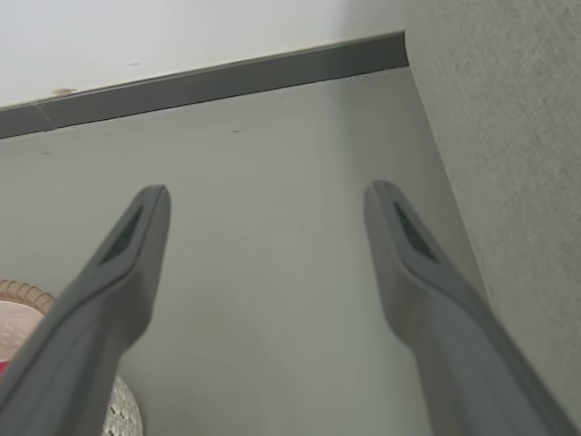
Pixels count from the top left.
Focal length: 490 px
(1) Find the real distance, not the image one, between the spot at pixel (43,5) and the dark baseboard located at (201,85).
1) 60 millimeters
2) 167 millimeters
3) 100 millimeters
Solution: 2
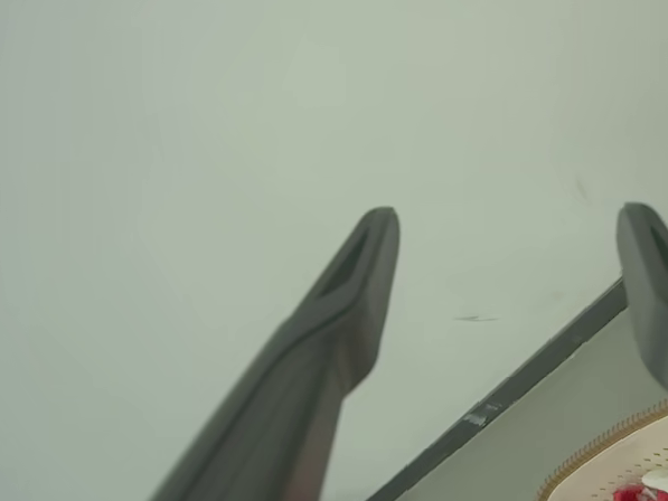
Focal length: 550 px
(2) Find the real distance, not the image one, between the spot at pixel (617,12) and the spot at pixel (94,353).
1) 846 millimeters
2) 1836 millimeters
Solution: 1
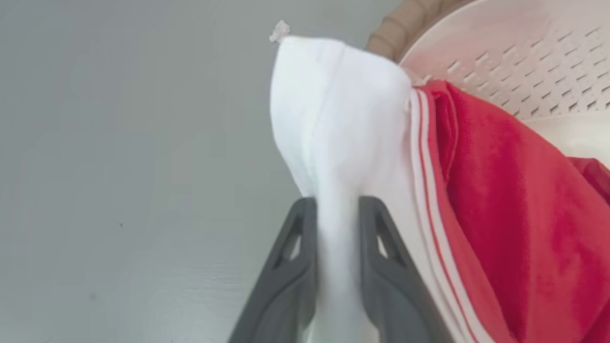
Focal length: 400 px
(3) Find the real distance, not the image one, between the spot at pixel (57,284) and the spot at pixel (44,165).
1) 16 millimeters
2) 34 millimeters
3) 74 millimeters
Solution: 3
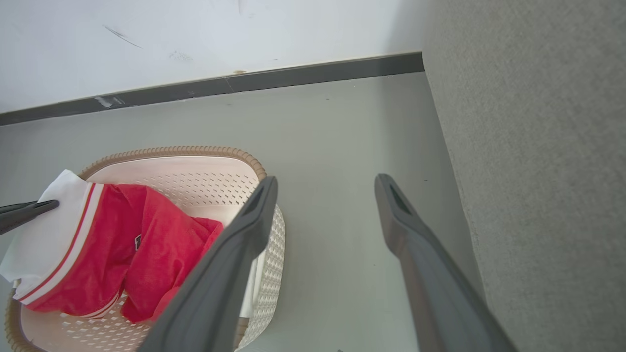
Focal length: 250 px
(4) Find the real distance, not the image one, between the dark baseboard located at (243,85) and the seat located at (541,146).
1) 50 millimeters
2) 524 millimeters
3) 110 millimeters
4) 240 millimeters
Solution: 2
